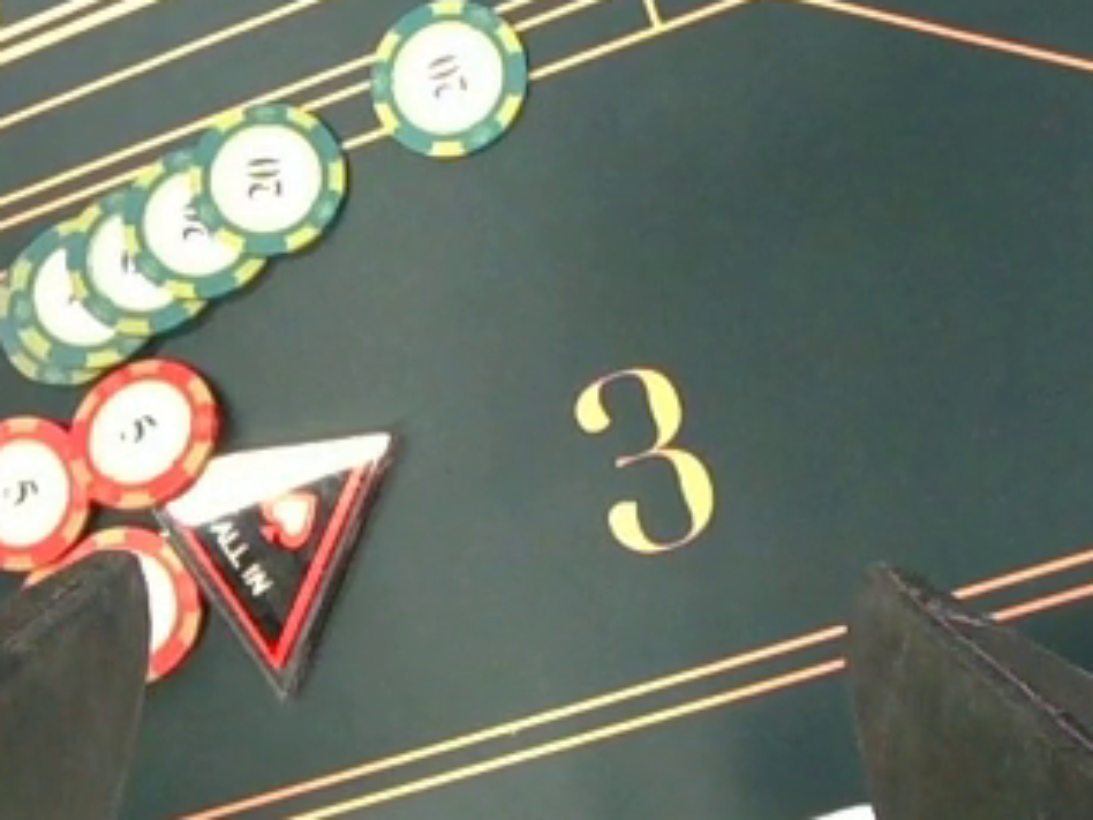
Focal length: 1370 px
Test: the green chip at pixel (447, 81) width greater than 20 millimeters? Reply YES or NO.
YES
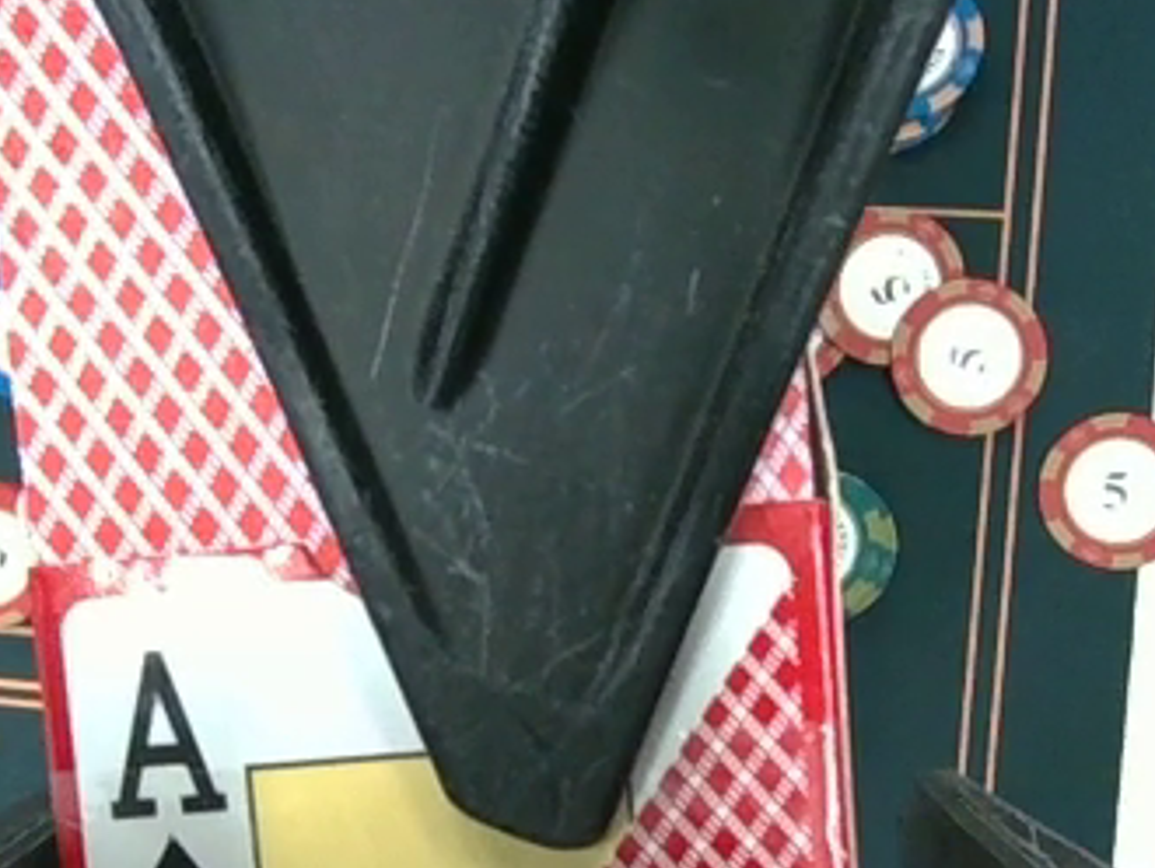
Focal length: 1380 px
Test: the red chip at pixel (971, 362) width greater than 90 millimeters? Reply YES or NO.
NO
